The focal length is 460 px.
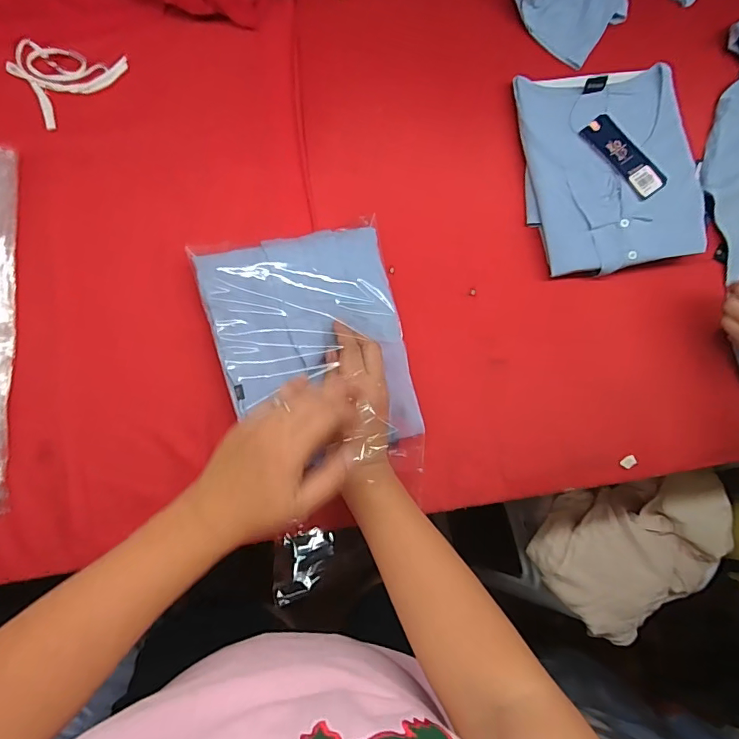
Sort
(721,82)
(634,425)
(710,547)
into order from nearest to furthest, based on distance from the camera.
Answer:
(634,425)
(721,82)
(710,547)

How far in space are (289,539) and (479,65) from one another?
25.11 inches

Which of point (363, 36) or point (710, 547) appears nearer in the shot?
point (363, 36)

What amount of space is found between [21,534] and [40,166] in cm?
39.9

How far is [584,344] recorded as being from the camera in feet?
1.88

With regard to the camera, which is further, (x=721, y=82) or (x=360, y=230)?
(x=721, y=82)

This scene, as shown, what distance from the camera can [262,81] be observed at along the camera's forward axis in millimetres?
575

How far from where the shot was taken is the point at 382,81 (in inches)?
23.69

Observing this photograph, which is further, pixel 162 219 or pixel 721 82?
pixel 721 82

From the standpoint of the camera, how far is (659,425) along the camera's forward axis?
582 mm

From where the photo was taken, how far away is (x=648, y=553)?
0.73 metres

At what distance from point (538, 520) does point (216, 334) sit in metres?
0.62

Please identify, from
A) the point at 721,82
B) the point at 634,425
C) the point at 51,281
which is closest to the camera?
the point at 51,281

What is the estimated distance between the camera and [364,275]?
52.2 cm

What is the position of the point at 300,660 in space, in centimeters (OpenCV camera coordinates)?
(-5.7, 23.9, 37.6)

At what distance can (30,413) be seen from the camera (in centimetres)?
48.2

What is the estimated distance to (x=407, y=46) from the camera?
60.8 cm

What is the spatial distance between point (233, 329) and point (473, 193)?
360mm

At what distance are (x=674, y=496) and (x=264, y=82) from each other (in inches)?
36.31

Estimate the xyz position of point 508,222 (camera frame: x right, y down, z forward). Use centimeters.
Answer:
(18.0, -19.0, 59.1)

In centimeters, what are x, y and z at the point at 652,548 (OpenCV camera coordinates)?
(45.5, 28.9, 73.6)

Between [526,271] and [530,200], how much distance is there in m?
0.09

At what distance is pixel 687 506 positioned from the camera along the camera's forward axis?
2.617ft
